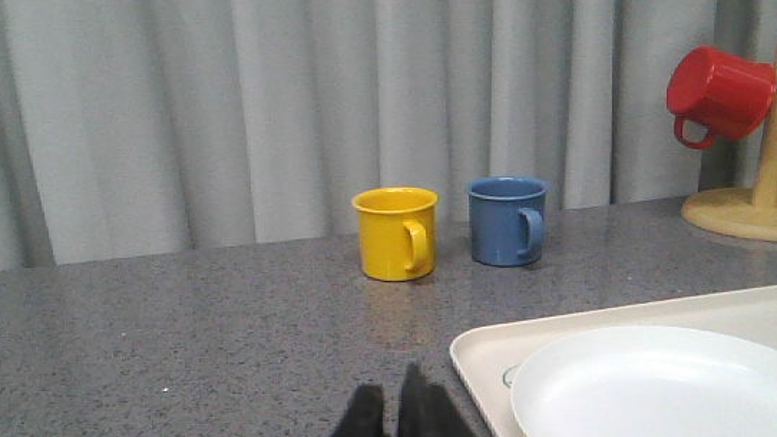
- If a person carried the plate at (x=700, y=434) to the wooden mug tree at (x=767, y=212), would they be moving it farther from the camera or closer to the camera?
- Farther
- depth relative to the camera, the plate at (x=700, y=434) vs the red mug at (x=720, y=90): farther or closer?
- Closer
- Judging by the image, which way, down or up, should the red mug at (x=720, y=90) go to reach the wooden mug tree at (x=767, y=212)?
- Down
